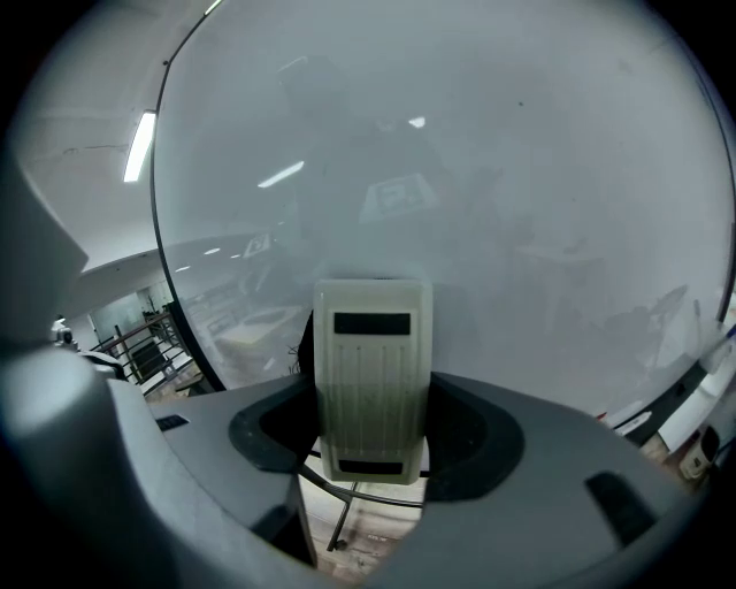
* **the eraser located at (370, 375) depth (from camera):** 7.6 cm
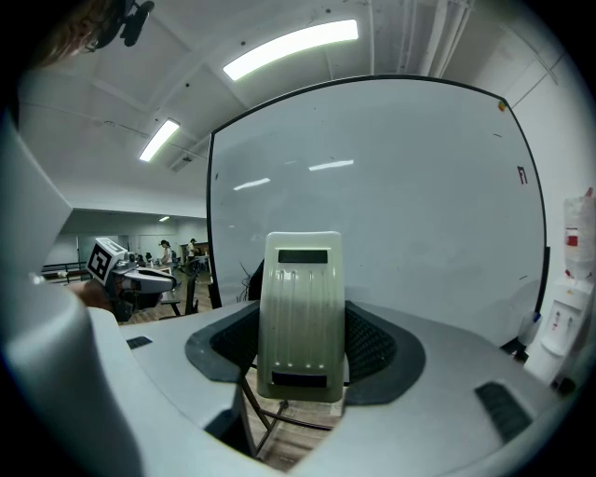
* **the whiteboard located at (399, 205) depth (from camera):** 26.9 cm
